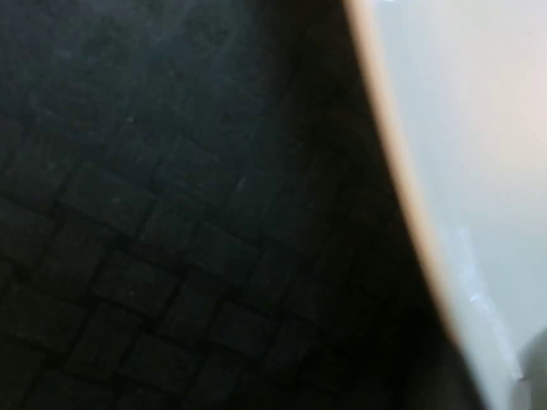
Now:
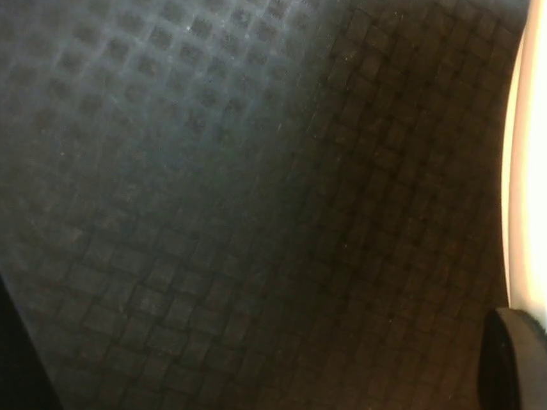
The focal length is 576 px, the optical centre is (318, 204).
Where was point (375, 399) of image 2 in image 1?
out of view
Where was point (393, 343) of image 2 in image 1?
out of view
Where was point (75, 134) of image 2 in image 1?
out of view
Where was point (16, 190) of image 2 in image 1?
out of view
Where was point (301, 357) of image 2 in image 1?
out of view
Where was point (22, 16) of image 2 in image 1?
out of view
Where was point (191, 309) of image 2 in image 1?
out of view
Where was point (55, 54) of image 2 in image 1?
out of view
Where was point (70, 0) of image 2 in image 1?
out of view
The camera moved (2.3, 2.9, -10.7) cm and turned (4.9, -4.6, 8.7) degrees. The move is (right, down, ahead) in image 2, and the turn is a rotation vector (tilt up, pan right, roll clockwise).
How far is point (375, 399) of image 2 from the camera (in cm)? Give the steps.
In image 1: out of view, so can't triangulate
Depth ≈ 23.0 cm
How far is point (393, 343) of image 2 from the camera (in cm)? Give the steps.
In image 1: out of view, so can't triangulate
Depth ≈ 23.2 cm
